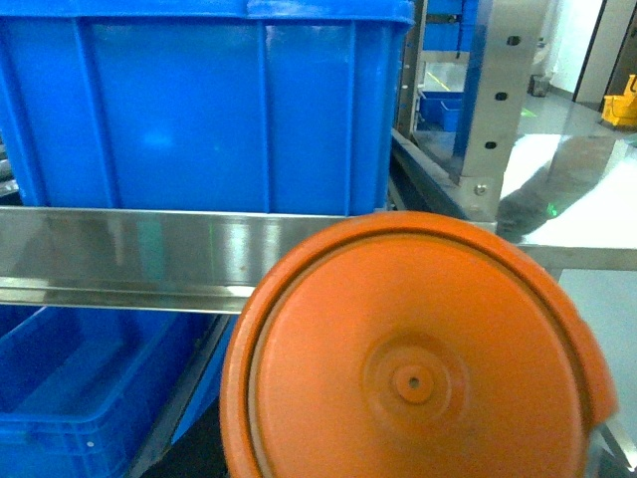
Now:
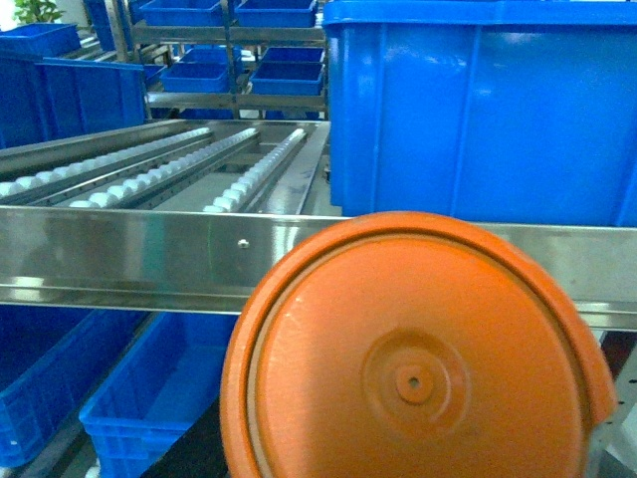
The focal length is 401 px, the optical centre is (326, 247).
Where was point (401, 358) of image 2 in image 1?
moved
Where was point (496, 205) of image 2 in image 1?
[164, 198]
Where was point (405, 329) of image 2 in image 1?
moved
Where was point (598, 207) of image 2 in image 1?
[267, 200]
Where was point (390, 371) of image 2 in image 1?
moved
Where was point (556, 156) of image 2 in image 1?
[204, 148]
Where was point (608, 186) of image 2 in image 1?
[267, 179]
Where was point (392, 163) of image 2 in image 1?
[48, 156]
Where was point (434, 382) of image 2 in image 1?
moved
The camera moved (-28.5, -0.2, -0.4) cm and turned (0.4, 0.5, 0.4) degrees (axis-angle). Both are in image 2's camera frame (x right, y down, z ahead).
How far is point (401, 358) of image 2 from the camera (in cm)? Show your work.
In image 1: it moved, so can't triangulate
Depth by eye ≈ 8.7 cm
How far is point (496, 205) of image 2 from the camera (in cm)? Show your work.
In image 1: (164, 198)
Lens distortion: small
Without the rotation = (164, 198) rotated by (-0.4, -0.5, -0.4) degrees = (160, 202)
Parallax in x = 160 - 496 = -336 px
Pixels from centre = 160 - 326 = -166 px
Depth = (focal length · move right - pixels from centre · move ahead) / parallax = (401 · (-28.5) - (-166) · (-0.4)) / (-336) = (-11428.5 - 66.4) / (-336) = -11494.9 / (-336) = 34.2 cm
